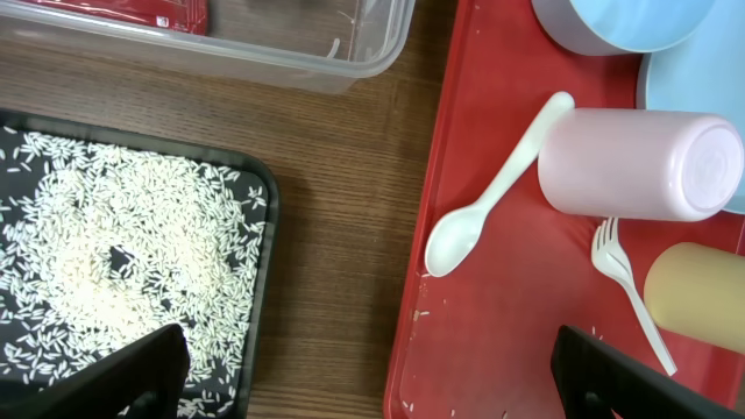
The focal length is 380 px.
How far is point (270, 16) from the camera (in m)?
0.235
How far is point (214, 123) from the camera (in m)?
0.236
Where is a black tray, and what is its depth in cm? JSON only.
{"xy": [21, 121], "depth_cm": 21.1}
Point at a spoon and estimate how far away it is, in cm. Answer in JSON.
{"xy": [456, 232], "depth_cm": 26.1}
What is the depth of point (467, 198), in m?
0.268
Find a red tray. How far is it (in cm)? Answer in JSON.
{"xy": [482, 318], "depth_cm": 27.8}
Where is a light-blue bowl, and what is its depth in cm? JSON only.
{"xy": [692, 75], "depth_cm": 28.6}
